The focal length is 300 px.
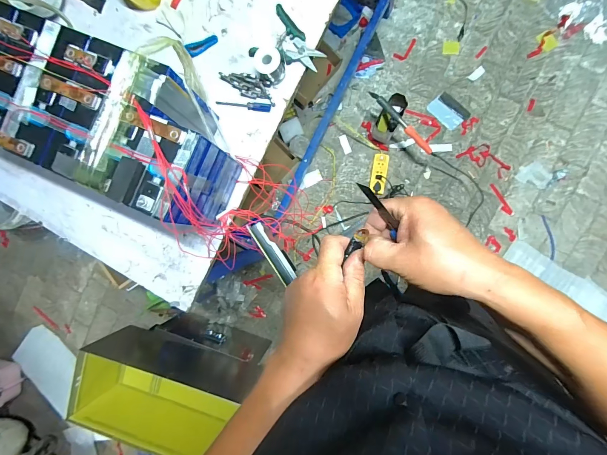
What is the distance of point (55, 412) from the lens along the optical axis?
1.599 metres

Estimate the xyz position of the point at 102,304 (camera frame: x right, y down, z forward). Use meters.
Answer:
(-1.033, 0.395, 1.555)

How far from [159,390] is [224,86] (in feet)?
3.961

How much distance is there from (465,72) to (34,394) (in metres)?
2.628

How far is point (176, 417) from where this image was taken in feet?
4.066

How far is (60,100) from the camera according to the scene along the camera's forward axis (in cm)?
49.8

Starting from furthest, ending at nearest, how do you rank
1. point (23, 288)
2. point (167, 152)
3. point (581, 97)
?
point (23, 288) > point (581, 97) > point (167, 152)

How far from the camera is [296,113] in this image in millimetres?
1320

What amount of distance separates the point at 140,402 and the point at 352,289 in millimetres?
1297

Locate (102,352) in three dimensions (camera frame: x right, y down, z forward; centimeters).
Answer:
(-81.0, 50.6, 122.1)

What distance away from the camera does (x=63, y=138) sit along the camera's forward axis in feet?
1.620

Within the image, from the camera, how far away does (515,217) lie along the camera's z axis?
48.85 inches

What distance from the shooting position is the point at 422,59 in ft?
4.218

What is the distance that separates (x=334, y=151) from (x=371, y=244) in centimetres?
112.0

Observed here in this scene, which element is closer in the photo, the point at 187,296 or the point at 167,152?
the point at 167,152

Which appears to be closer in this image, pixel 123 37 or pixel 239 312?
pixel 123 37

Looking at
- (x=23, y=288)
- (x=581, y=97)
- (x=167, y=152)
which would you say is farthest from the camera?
(x=23, y=288)

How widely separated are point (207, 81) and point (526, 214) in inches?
50.20

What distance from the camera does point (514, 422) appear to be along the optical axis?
209mm

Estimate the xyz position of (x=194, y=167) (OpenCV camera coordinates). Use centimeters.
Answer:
(-17.3, -9.5, 47.9)

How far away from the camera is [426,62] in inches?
50.50

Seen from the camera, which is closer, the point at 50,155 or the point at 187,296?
the point at 50,155

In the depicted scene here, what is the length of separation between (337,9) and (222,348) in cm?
160.3
